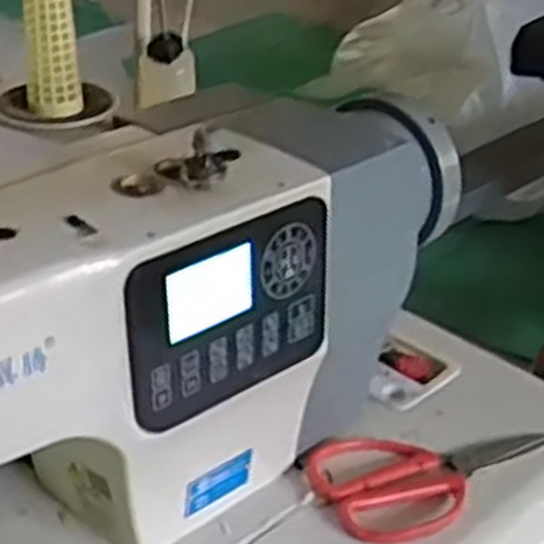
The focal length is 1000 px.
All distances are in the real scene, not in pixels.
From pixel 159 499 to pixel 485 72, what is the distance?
7.482 ft

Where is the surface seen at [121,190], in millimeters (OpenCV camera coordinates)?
(-84, -45, 553)

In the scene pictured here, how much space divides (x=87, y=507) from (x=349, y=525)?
0.174 meters

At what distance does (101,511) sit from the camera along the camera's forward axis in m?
0.603

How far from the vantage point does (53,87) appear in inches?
37.69

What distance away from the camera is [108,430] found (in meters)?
0.524

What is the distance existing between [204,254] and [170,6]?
1.464 ft

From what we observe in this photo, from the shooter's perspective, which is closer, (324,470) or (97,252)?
(97,252)

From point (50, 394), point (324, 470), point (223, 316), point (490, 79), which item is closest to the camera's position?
point (50, 394)

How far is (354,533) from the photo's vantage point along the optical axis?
2.142 ft

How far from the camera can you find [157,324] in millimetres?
521

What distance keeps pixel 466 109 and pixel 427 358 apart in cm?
201.0

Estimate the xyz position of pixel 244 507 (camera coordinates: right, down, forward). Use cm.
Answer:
(-1.9, 16.0, 66.9)

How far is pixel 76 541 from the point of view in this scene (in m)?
0.615

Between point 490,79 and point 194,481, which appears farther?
point 490,79

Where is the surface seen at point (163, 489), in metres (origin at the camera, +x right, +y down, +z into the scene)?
(-0.067, 0.133, 0.601)

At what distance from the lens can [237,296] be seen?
56.1cm

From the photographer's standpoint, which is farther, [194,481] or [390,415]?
[390,415]

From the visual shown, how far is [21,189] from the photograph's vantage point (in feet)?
1.755

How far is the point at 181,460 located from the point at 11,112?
1.667 feet

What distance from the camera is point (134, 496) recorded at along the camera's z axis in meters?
0.577

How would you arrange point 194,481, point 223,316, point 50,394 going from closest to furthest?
point 50,394
point 223,316
point 194,481

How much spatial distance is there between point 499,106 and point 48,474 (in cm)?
221.0
